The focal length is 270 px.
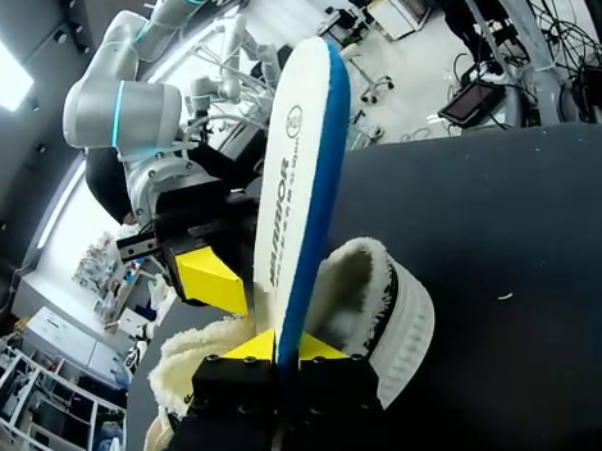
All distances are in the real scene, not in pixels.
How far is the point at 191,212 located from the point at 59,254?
517.7 cm

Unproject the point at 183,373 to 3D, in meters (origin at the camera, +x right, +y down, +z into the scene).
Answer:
(-0.061, 0.077, 0.117)

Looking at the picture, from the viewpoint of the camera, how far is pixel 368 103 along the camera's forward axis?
2.485 meters

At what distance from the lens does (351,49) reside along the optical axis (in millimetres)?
2235

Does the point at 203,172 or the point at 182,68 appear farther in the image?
the point at 182,68

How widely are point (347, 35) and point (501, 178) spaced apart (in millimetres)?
6098

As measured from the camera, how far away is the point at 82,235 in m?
3.573

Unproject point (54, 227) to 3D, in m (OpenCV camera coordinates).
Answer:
(-4.180, -0.014, 3.186)

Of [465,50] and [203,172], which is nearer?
[203,172]

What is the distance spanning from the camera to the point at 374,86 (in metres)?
2.355

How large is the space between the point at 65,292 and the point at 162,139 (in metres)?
5.009

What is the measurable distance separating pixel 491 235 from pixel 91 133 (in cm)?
40.2

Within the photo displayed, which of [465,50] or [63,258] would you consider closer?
[465,50]

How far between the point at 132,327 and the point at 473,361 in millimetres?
3760

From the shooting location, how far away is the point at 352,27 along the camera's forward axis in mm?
4568

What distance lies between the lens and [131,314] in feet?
9.788

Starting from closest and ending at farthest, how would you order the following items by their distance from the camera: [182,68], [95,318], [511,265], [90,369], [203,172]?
[511,265]
[203,172]
[90,369]
[95,318]
[182,68]

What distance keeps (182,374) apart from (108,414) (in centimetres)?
368.1

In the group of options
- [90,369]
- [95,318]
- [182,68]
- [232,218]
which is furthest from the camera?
[182,68]

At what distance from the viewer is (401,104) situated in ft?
6.523

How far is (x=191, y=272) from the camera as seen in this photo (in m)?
0.131

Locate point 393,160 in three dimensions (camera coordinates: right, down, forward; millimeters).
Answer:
(92, -64, 253)

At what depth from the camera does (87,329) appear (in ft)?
9.769
